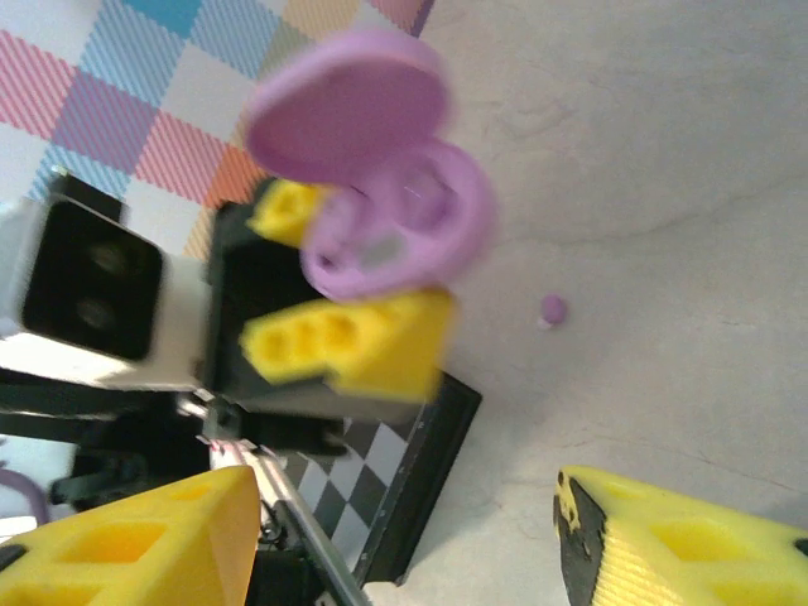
- Along the horizontal axis, is the gripper to the left of the lid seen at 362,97?
- No.
- Would reaching the purple charging case seen at 349,119 require the gripper fingertips to move farther than 140 millimeters in a straight line?
- No.
